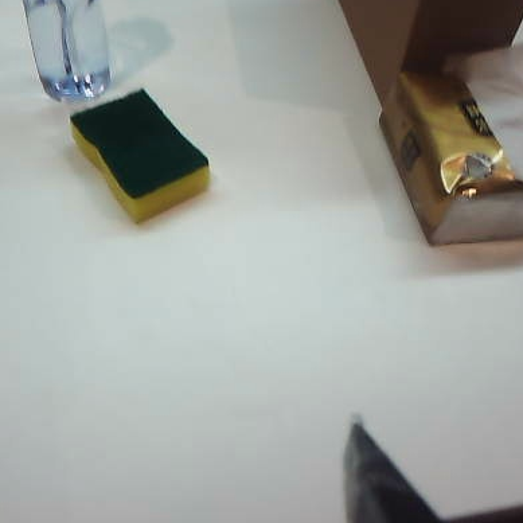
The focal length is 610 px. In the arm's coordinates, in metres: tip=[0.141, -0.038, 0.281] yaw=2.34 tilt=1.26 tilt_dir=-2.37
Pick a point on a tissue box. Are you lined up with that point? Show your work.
Tissue box: at (465, 192)
Going straight down, the gripper lands: below the picture
Error right in the picture ≈ 0.175 m
Error up in the picture ≈ 0.261 m
Picture right, in the arm's axes = (cos(yaw), sin(yaw)) = (cos(2.34), sin(2.34)) = (-0.696, 0.718)
Picture up, in the arm's axes = (-sin(yaw), cos(yaw)) = (-0.718, -0.696)
Move = error right × picture right + error up × picture up = 0.175 × (-0.696, 0.718) + 0.261 × (-0.718, -0.696) = (-0.309, -0.056) m
New position = tip + move = (0.141, -0.038) + (-0.309, -0.056) = (-0.168, -0.094) m
Distance to move = √((-0.309)² + (-0.056)²) = 0.314 m
Lined up (within 0.02 m)? 0.314 ≥ 0.02, so no
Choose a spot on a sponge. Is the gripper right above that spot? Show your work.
Sponge: at (152, 167)
Going straight down, the gripper lands: below the picture
Error right in the picture ≈ -0.048 m
Error up in the picture ≈ 0.300 m
Picture right, in the arm's axes = (cos(yaw), sin(yaw)) = (cos(2.34), sin(2.34)) = (-0.696, 0.718)
Picture up, in the arm's axes = (-sin(yaw), cos(yaw)) = (-0.718, -0.696)
Move = error right × picture right + error up × picture up = -0.048 × (-0.696, 0.718) + 0.300 × (-0.718, -0.696) = (-0.182, -0.243) m
New position = tip + move = (0.141, -0.038) + (-0.182, -0.243) = (-0.041, -0.281) m
Distance to move = √((-0.182)² + (-0.243)²) = 0.304 m
Lined up (within 0.02 m)? 0.304 ≥ 0.02, so no
